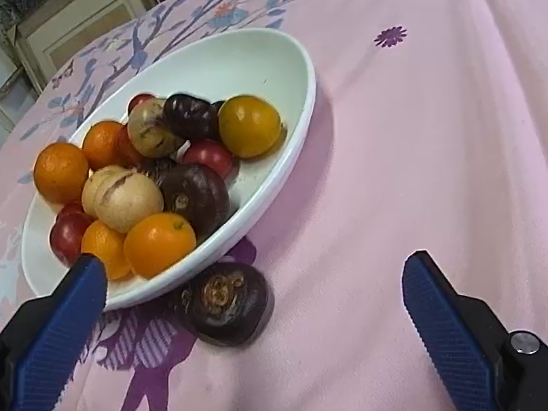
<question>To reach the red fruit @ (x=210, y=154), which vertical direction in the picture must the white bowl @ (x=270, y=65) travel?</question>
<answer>Down</answer>
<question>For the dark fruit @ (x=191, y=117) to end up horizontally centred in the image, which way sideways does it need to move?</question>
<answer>Right</answer>
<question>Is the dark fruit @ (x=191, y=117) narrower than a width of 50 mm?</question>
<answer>Yes</answer>
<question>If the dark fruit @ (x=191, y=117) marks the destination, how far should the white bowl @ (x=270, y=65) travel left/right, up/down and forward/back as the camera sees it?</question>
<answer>48 mm left, 44 mm down and 70 mm back</answer>
